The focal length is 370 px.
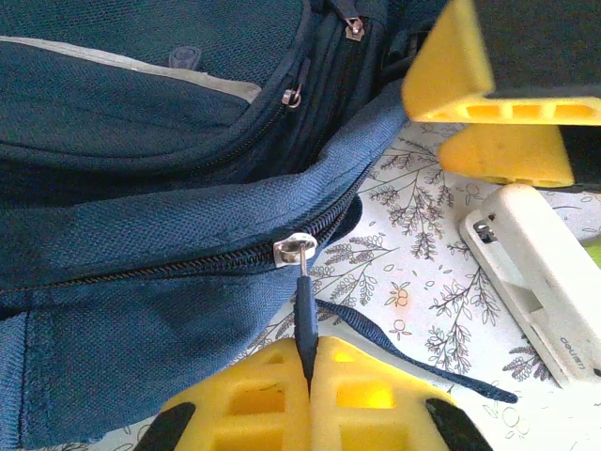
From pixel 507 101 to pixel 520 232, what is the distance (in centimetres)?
10.4

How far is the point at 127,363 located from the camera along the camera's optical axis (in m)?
0.125

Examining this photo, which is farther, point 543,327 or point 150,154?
point 543,327

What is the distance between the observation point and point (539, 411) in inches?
6.76

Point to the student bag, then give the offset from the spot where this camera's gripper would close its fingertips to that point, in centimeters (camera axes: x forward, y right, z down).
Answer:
(141, 113), offset (7.0, -7.5, -8.5)

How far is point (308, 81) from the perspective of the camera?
7.25 inches

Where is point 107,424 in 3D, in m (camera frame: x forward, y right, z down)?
(0.128, -0.069, 0.070)

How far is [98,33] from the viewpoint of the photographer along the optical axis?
6.83 inches

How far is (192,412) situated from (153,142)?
127 mm

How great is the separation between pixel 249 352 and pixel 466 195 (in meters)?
0.162

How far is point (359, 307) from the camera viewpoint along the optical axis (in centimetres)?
18.2

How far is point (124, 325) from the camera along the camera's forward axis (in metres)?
0.123

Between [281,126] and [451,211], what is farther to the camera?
[451,211]

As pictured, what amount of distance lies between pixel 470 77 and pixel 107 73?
152 millimetres

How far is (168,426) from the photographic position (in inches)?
2.27

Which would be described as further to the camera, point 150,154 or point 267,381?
point 150,154

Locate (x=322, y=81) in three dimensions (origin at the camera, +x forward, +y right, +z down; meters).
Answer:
(0.184, 0.009, -0.073)

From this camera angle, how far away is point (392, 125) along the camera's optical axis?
0.149 m
